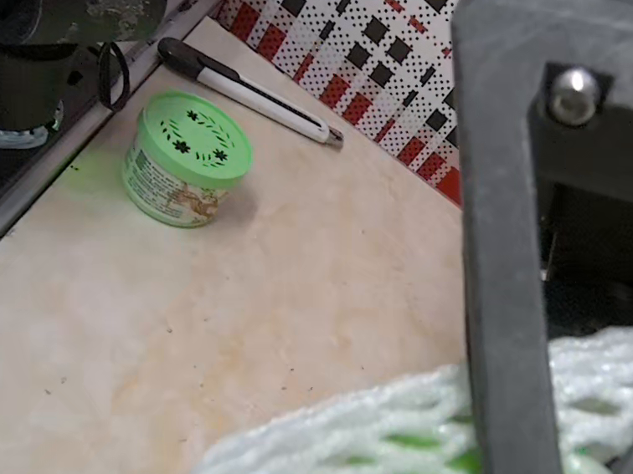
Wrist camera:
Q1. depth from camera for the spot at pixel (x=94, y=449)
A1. 308mm

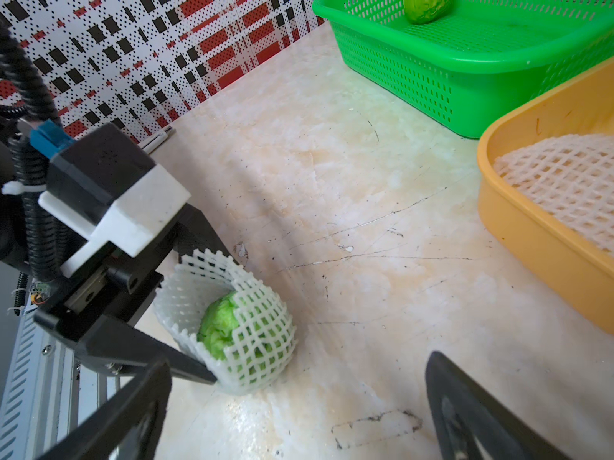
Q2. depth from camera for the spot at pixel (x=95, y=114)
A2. 521mm

